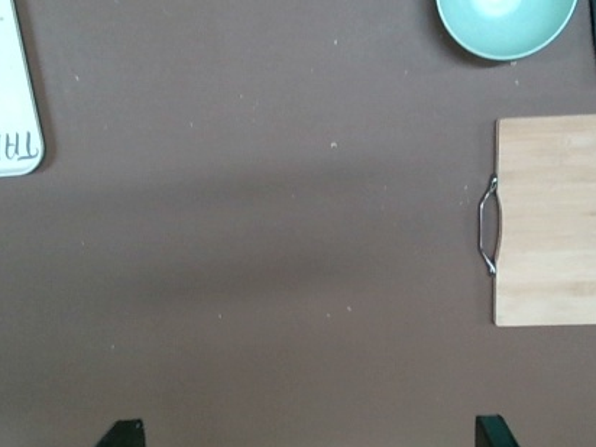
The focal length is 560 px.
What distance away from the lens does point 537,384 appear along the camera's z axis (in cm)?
64.8

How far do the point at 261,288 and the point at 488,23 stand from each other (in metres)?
0.385

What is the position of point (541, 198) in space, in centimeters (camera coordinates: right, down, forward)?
(26.5, -2.7, 58.8)

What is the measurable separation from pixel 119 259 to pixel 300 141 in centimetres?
26.1

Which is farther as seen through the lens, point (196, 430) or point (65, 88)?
point (196, 430)

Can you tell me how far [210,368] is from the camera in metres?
0.705

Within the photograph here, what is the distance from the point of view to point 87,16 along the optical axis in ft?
2.043

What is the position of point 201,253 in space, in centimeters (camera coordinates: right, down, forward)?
(-11.1, 3.6, 67.0)

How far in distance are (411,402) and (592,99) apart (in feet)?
1.339

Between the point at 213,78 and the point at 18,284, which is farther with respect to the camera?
the point at 18,284

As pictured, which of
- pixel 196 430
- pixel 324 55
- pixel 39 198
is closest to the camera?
pixel 324 55

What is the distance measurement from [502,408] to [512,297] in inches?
5.83

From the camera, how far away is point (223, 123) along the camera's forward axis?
629 mm

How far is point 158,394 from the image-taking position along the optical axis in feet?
2.375

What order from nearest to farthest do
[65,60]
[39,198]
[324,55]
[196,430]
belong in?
[324,55] < [65,60] < [39,198] < [196,430]

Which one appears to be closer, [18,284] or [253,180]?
[253,180]

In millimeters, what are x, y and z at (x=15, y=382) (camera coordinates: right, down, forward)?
(-361, 204, 749)

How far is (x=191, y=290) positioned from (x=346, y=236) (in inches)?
7.78

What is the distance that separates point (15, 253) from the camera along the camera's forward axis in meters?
0.703

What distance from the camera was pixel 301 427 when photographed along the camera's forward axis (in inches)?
27.85

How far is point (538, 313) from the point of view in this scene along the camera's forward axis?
619 millimetres

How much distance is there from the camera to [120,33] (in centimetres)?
62.2

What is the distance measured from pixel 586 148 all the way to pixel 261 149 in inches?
13.86
